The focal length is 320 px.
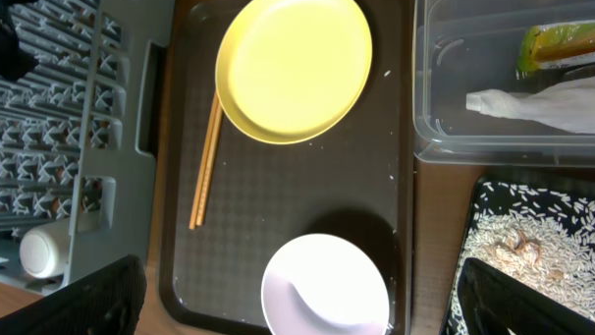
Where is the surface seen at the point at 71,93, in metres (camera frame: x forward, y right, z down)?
(0.479, -0.343, -0.112)

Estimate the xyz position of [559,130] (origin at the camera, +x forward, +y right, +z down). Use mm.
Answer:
(263, 219, -31)

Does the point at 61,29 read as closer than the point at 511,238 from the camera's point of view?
No

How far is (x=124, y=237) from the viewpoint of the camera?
39.0 cm

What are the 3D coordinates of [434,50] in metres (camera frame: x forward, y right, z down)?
(0.310, 0.134, -0.114)

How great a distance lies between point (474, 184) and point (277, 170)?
0.655 feet

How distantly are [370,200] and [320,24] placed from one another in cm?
20.3

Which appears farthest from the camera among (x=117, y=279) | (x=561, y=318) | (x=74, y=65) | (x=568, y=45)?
(x=74, y=65)

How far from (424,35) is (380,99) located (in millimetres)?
73

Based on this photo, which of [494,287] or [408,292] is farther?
[408,292]

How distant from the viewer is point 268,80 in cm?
37.5

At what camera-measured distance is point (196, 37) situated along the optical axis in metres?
0.423

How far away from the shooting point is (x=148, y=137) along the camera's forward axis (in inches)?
16.75

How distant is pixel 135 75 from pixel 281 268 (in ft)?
0.979

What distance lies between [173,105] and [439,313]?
0.389 m

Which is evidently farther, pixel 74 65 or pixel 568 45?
pixel 74 65

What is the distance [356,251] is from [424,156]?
11.3 cm

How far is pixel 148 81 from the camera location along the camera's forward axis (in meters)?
0.418

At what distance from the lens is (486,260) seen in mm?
280

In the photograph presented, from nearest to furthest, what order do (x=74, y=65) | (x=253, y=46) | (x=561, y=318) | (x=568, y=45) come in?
(x=561, y=318)
(x=568, y=45)
(x=253, y=46)
(x=74, y=65)

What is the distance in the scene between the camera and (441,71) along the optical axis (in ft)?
1.007

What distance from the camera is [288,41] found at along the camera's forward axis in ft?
1.212

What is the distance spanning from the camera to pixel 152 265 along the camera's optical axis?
419 mm
